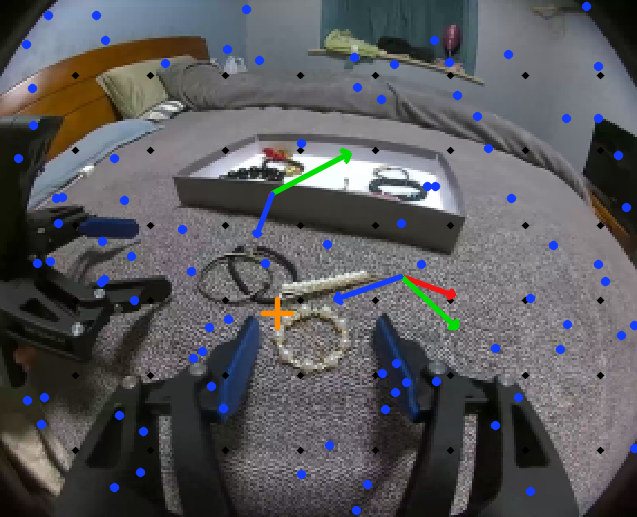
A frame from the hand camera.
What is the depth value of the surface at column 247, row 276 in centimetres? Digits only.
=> 16.0
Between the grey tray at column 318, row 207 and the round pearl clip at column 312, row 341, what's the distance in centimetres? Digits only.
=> 11.1
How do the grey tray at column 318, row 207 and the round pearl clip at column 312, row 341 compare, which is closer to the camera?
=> round pearl clip
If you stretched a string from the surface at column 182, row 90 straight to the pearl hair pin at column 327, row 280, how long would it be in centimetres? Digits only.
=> 123.2
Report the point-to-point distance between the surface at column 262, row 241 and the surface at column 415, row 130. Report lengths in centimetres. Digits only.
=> 58.3
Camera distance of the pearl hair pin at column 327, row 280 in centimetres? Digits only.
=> 15.1
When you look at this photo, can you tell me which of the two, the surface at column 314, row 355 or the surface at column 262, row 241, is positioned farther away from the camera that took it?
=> surface at column 262, row 241
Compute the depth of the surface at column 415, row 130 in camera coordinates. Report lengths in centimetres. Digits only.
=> 55.2
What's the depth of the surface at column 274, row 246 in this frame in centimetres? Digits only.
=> 18.5
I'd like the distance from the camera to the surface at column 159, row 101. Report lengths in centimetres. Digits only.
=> 82.0
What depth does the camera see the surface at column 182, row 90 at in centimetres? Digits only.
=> 81.8
